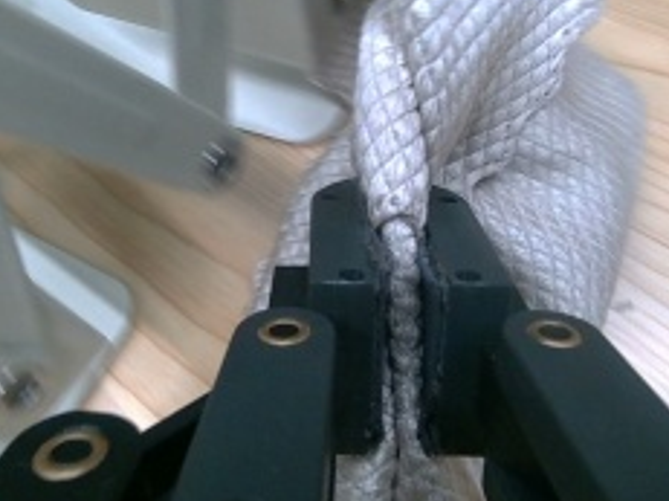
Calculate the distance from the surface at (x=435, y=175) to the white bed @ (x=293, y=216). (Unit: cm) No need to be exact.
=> This photo doesn't show any white bed.
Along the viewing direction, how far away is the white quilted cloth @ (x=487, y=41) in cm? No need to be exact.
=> It's about 10 cm away.
